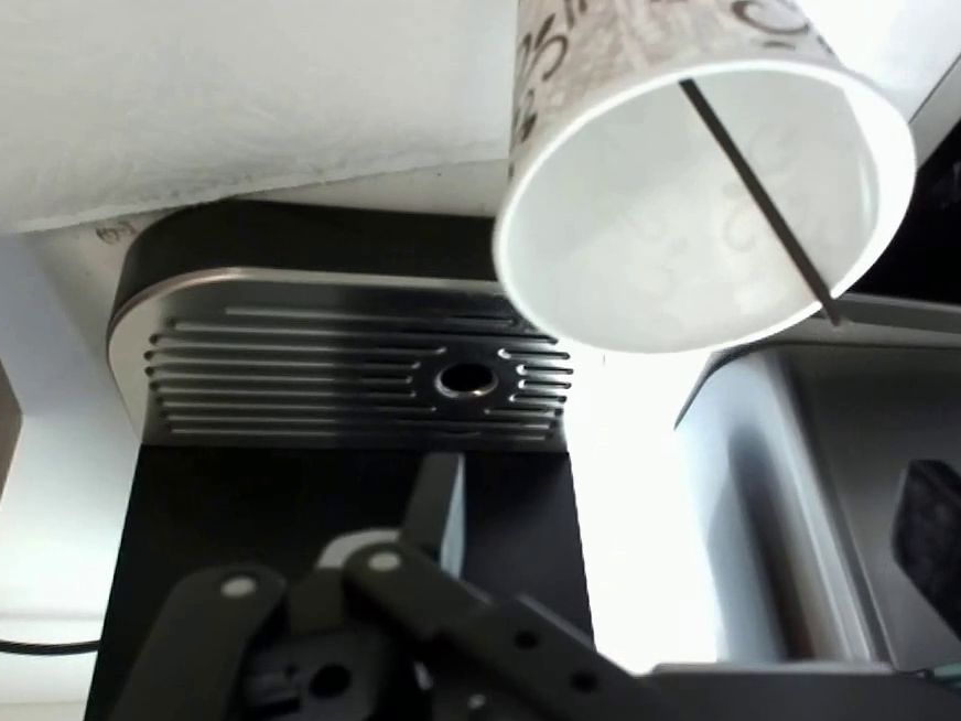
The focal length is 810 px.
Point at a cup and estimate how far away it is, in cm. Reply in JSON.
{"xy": [645, 266], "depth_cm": 21.9}
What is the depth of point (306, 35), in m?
0.245
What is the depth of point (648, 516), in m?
0.565
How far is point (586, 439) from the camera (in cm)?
47.4
